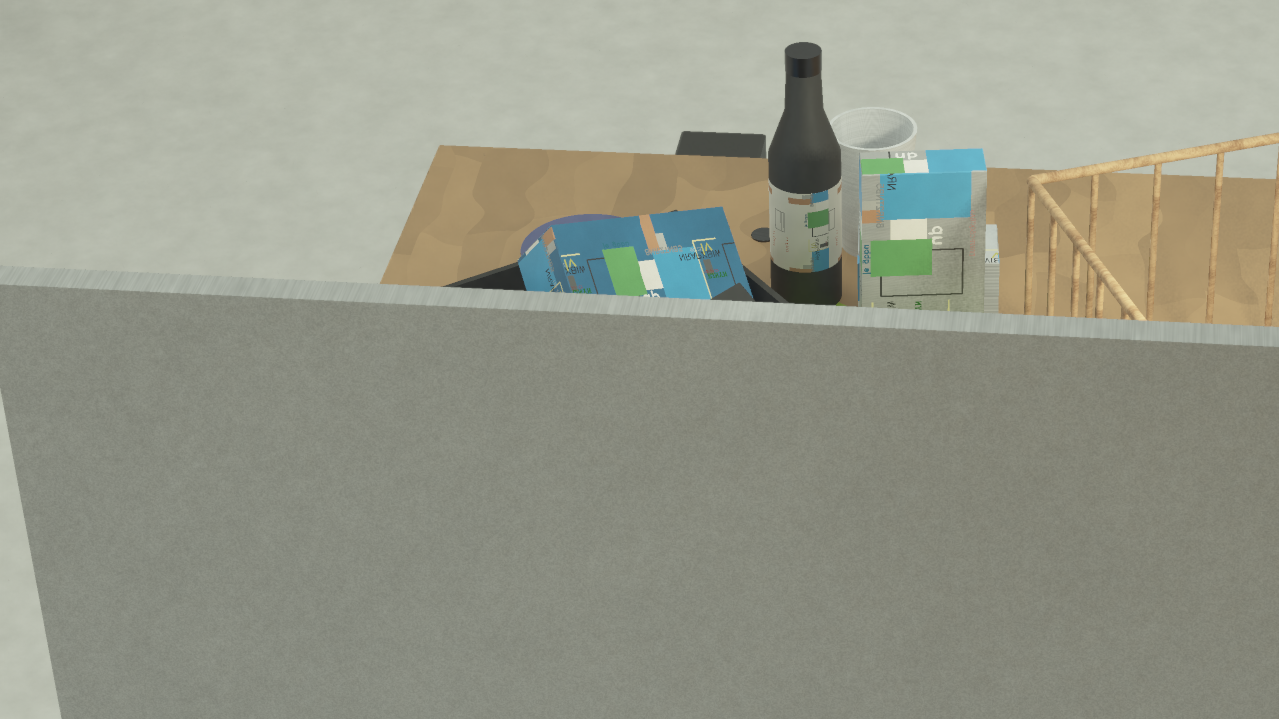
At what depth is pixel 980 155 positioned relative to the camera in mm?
2406

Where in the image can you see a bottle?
(805, 188)

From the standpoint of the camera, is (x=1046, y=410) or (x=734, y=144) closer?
(x=1046, y=410)

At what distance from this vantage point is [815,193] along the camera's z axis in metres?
2.520

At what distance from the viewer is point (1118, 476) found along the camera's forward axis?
5.592 ft

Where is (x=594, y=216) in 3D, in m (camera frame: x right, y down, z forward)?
(-0.040, -0.125, 2.684)

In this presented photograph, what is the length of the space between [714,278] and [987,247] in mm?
233

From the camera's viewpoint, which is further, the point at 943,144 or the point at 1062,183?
the point at 943,144

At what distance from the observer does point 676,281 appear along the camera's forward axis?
2.439 metres

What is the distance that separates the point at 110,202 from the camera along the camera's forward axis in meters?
4.628

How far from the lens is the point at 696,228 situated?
246.9 cm

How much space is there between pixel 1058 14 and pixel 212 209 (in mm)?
1426

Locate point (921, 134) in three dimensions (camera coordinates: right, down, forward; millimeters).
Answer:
(431, -344, 4700)

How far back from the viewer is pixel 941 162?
2.399 m

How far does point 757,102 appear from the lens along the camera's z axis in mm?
4808

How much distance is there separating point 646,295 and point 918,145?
2.305 m

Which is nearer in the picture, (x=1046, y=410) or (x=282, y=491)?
(x=1046, y=410)

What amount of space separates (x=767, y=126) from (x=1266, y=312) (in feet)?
7.595
